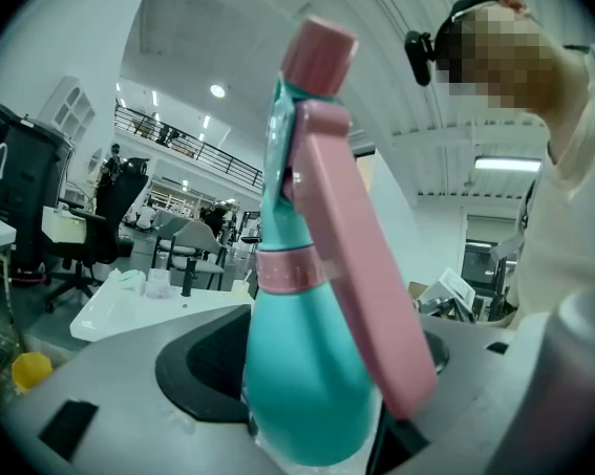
The spot at (412, 232) sits 3.00 meters from the camera.
The spot at (412, 232) lies at a distance from the spot at (355, 93) of about 3.03 meters.
Between the spot at (184, 253) and the spot at (430, 212), the one that comes first in depth is the spot at (184, 253).
A string stretched from the spot at (395, 221) to the spot at (206, 96) would measure 7.40 meters.
In this image, the depth of the spot at (206, 96) is roughly 4.11 meters.
Looking at the spot at (355, 93) and the spot at (242, 103), the camera sits closer to the spot at (355, 93).
The spot at (395, 221) is at a depth of 3.32 meters.
